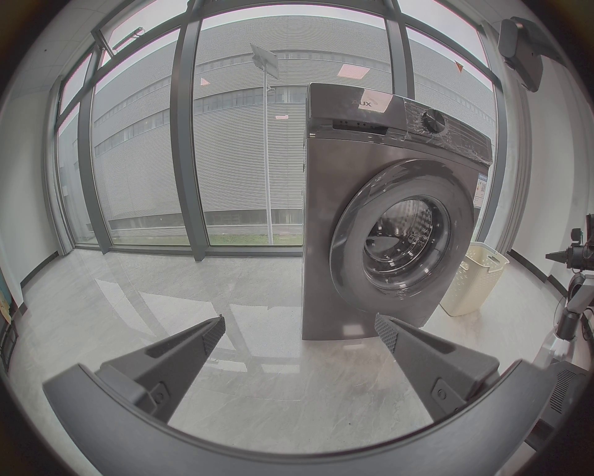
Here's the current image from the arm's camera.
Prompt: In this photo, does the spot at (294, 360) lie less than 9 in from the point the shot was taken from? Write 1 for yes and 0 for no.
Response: 0

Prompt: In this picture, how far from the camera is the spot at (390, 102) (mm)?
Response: 247 mm or so.

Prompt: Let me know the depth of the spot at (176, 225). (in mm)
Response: About 1179 mm from the camera.

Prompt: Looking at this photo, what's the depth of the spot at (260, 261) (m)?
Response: Looks like 1.167 m.

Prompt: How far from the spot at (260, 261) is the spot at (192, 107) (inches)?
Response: It comes to 48.3 in.

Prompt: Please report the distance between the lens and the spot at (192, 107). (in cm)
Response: The spot at (192, 107) sits about 79.7 cm away.

